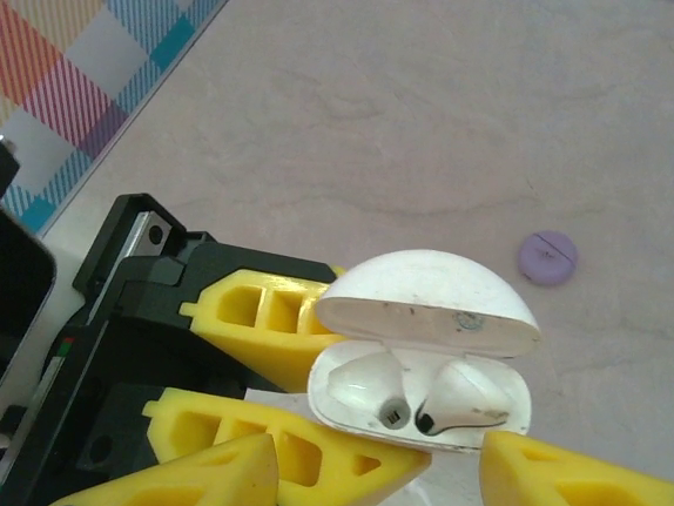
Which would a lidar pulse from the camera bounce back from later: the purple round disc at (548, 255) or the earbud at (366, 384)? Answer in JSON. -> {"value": "the purple round disc"}
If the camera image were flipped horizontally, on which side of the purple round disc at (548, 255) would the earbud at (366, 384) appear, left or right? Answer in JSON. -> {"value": "right"}
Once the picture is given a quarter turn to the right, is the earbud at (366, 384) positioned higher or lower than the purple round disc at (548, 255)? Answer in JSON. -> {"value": "higher"}
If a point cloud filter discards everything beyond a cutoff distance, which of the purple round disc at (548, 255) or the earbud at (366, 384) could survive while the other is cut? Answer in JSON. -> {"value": "the earbud"}
